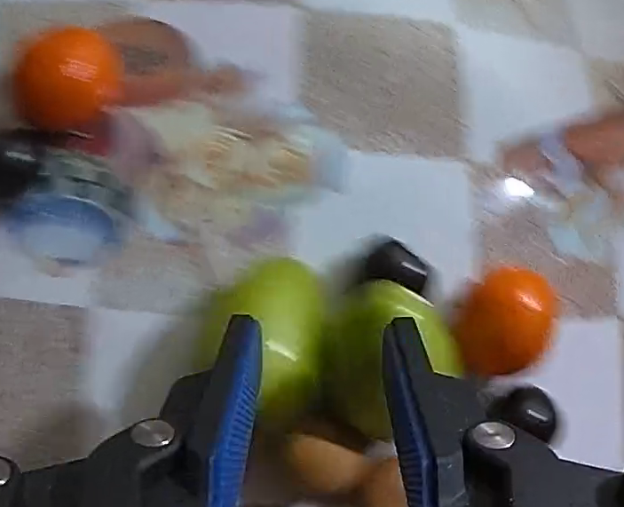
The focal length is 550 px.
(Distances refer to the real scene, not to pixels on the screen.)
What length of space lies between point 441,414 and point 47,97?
0.149 metres

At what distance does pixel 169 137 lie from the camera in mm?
189

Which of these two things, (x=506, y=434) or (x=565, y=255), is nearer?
(x=506, y=434)

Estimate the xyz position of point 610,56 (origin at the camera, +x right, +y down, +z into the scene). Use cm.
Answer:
(14.6, -9.2, 22.4)

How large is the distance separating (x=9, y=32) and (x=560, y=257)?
0.794 ft

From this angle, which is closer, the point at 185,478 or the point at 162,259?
the point at 185,478

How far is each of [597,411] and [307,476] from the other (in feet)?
0.387

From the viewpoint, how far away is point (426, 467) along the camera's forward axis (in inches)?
2.88

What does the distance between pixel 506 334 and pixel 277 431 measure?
0.078 metres

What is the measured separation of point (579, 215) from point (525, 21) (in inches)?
3.65

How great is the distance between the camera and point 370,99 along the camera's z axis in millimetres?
201

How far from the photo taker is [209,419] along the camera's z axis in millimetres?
80

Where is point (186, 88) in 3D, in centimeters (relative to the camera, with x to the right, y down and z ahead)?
(-4.7, -6.1, 19.3)

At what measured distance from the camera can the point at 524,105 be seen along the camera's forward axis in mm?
210

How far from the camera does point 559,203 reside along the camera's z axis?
0.666 ft

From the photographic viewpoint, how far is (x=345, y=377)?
14.5 centimetres

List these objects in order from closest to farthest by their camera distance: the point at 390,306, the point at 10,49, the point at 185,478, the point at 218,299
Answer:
1. the point at 185,478
2. the point at 390,306
3. the point at 218,299
4. the point at 10,49

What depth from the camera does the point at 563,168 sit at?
0.206m

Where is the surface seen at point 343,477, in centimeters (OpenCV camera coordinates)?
(0.9, 6.7, 15.3)

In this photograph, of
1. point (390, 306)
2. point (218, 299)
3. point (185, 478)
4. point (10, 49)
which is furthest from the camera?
point (10, 49)

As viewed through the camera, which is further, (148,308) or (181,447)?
(148,308)

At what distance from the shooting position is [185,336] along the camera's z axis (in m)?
0.175

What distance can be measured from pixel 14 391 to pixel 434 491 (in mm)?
149
